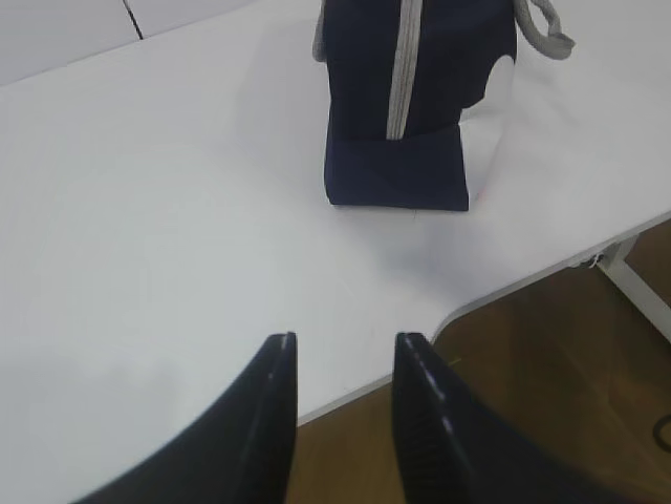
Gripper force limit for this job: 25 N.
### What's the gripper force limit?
The gripper force limit is 25 N.

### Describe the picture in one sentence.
A navy bag with grey straps sits on a white table above a brown floor, with two dark gripper fingers at the bottom of the view.

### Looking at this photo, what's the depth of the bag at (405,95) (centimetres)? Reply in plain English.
Somewhere near 39.8 cm.

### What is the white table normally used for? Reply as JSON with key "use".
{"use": "putting things on or working at"}

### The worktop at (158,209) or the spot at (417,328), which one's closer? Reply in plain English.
The spot at (417,328) is nearer the lens.

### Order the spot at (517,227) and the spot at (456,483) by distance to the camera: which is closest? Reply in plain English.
The spot at (456,483) is nearer the lens.

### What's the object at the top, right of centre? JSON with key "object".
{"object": "navy bag with grey straps"}

